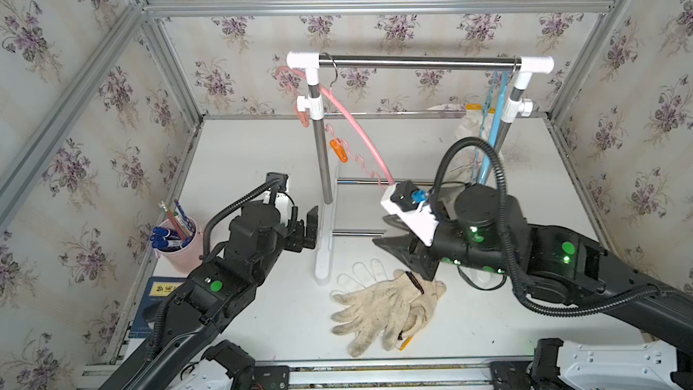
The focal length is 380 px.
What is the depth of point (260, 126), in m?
1.258
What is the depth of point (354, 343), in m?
0.796
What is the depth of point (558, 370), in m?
0.634
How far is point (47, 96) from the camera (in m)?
0.708
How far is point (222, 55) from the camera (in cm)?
110.8
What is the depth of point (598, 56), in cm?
107.3
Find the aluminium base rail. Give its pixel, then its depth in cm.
(421, 386), 76.3 cm
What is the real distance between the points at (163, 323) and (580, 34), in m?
1.170
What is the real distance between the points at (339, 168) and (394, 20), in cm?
44.0
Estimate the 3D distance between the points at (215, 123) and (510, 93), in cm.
94.5
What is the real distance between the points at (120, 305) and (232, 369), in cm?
43.3
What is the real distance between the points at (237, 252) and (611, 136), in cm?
100.1
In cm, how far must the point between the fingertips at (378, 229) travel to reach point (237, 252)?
21.2
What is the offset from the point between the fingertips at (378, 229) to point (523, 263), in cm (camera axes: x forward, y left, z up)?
-14.7, -16.9, -0.9
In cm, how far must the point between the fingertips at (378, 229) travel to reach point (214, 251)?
25.0
